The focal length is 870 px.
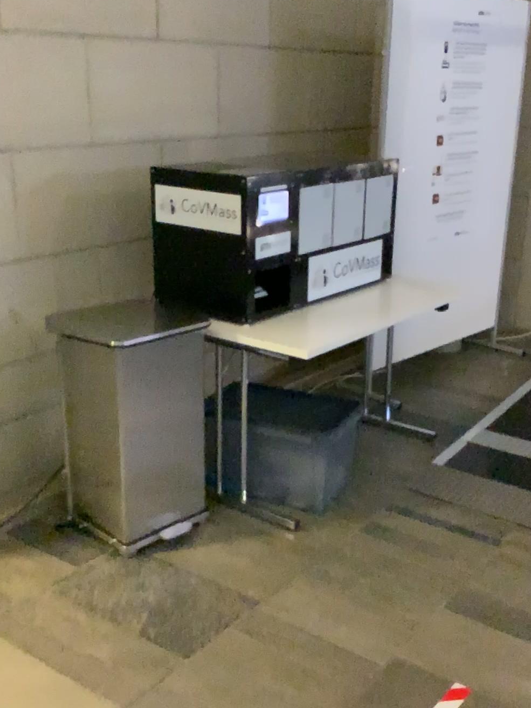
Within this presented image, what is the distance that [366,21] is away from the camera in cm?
477

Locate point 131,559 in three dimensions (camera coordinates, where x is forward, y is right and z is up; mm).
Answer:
(2895, -446, -687)

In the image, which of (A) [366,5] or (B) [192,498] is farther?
(A) [366,5]

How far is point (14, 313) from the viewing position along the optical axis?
3283 millimetres

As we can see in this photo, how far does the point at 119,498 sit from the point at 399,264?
2295 millimetres

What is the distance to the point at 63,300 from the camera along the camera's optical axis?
3477 millimetres

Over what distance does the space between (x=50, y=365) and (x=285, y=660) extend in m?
1.61

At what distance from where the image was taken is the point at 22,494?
11.2 ft

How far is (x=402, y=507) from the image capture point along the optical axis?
10.8ft

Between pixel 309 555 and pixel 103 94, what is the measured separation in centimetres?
193

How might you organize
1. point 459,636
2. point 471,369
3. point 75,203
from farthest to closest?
point 471,369, point 75,203, point 459,636

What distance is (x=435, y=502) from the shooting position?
3304 millimetres

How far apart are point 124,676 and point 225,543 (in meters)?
0.76

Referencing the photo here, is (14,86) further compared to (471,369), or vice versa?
(471,369)

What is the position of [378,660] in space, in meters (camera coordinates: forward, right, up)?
(2.38, 0.32, -0.85)

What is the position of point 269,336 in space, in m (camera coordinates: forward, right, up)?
(2.94, 0.01, 0.06)

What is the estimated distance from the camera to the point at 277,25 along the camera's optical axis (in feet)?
13.8

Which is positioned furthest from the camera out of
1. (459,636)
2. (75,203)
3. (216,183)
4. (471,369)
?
(471,369)

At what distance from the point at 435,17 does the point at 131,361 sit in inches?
99.1

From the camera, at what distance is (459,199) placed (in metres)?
4.53

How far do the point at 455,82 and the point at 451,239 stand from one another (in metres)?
0.80

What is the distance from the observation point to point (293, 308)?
3.25m

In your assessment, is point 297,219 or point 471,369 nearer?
point 297,219
